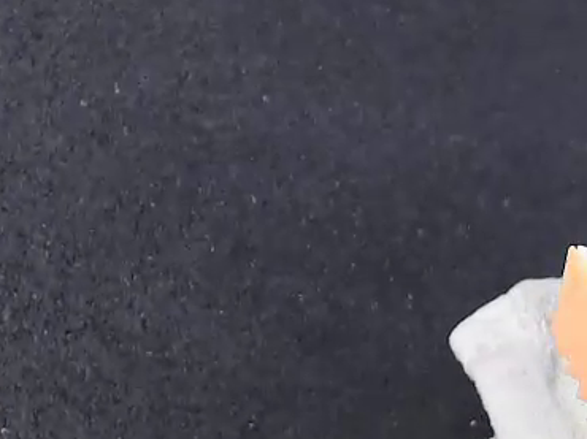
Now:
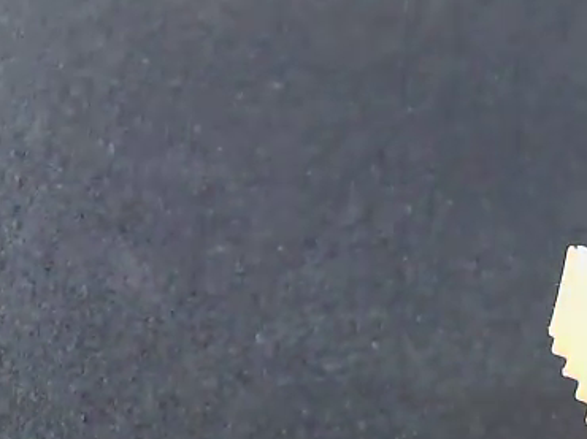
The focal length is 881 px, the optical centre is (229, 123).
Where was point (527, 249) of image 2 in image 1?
[455, 0]
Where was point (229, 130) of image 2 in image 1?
out of view
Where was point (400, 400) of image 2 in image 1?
[295, 175]
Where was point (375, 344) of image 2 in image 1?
[262, 104]
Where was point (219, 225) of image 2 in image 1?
out of view
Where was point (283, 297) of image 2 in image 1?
[146, 44]
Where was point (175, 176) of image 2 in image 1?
out of view
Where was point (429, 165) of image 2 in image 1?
out of view
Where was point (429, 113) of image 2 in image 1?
out of view
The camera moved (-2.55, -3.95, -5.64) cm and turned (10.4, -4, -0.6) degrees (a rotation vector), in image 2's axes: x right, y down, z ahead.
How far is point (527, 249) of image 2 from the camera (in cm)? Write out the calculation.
Same point in image 1: (455, 0)
Lens distortion: too large to triangulate
Depth ≈ 32.5 cm
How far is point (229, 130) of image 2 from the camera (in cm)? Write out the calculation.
Same point in image 1: out of view, so can't triangulate
Depth ≈ 35.3 cm
